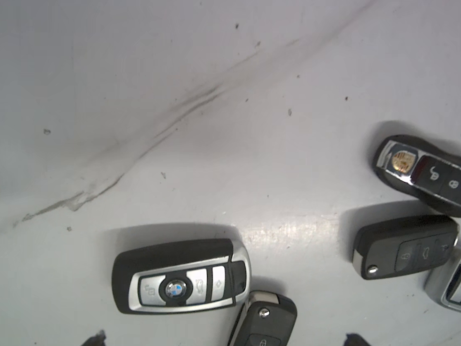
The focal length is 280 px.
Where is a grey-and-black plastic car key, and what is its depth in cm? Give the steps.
Location: (403, 246)
Endpoints: (353, 254), (457, 237)
Size in pixels = √((457 - 353)² + (254 - 237)²) = 105 px
Real size ≈ 6.6 cm
Distance = focal length × real size / size in pixels = 280 × 6.6 / 105 = 17.6 cm
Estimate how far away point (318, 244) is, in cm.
17.5
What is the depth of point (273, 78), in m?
0.137
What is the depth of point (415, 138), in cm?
15.0
